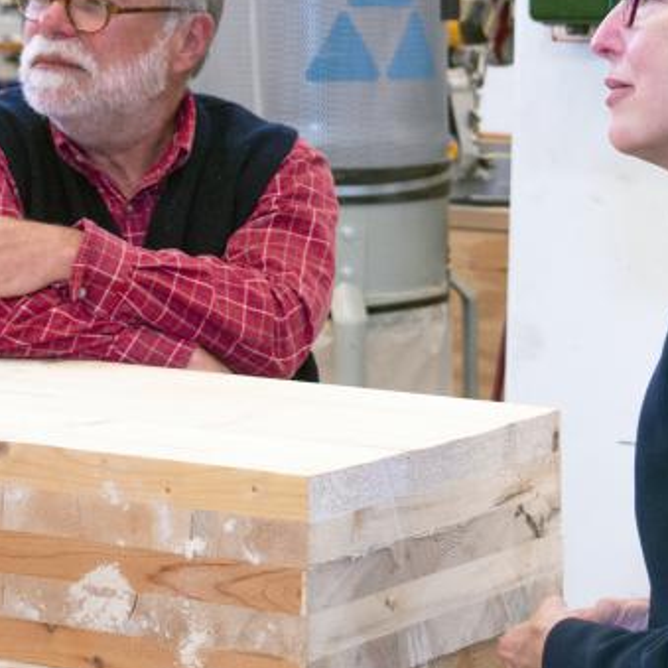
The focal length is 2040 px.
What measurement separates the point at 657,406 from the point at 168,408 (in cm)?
53

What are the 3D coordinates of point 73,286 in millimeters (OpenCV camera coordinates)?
(-249, -46, 1975)

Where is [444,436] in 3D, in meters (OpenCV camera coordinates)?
(0.09, 0.08, 1.60)

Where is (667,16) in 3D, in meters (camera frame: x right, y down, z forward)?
(0.22, -0.21, 1.35)

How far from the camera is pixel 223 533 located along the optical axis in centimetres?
150

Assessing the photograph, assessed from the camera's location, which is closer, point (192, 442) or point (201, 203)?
point (192, 442)

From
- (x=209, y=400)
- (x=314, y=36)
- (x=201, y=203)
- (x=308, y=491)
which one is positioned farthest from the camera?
(x=314, y=36)

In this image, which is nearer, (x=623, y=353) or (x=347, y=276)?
(x=623, y=353)

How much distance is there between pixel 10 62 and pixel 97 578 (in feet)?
28.1

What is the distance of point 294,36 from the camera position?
3.65 metres

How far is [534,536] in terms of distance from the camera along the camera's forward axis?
173 centimetres

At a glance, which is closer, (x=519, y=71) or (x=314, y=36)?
(x=519, y=71)

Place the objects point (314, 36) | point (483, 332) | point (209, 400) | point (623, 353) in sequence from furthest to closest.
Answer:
point (483, 332) > point (314, 36) > point (623, 353) > point (209, 400)

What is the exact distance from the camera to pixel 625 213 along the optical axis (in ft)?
9.04

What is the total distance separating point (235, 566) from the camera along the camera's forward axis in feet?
4.90

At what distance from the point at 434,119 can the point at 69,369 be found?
1989 mm

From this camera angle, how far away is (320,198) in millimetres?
2212

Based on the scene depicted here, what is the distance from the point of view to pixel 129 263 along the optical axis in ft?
6.55

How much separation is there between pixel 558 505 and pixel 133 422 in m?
0.39

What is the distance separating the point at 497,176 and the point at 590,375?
2.52 meters

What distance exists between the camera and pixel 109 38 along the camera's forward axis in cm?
215

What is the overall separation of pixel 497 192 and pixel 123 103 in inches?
114

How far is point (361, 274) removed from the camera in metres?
3.77
